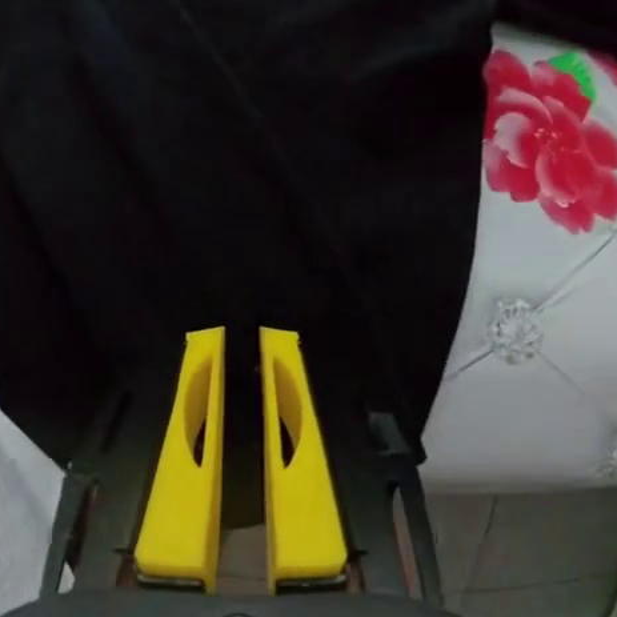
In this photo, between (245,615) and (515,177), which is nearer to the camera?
(245,615)

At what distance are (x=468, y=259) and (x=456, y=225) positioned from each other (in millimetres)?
21

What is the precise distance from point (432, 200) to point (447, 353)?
0.298ft

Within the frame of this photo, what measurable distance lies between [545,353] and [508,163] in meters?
0.124

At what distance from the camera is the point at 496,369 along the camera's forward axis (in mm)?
210

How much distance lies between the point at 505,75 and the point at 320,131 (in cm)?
16.2

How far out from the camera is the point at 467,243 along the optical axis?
22.1cm

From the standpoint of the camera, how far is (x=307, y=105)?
0.228 metres

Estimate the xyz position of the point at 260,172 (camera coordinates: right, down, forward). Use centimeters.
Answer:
(-2.7, -8.5, 22.6)

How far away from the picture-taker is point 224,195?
0.736 ft

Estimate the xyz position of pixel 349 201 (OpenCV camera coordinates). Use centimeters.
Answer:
(2.6, -6.4, 22.4)

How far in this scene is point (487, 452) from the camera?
211mm

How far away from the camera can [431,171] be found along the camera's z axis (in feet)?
0.740

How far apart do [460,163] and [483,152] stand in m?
0.024

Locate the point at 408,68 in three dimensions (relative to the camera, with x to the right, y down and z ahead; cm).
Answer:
(7.3, -15.7, 22.2)

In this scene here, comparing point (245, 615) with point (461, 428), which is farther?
point (461, 428)

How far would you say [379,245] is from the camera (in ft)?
0.725

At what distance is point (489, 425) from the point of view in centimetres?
20.9

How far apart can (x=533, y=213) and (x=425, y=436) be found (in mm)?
157

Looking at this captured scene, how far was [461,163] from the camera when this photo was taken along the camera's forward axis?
227 mm
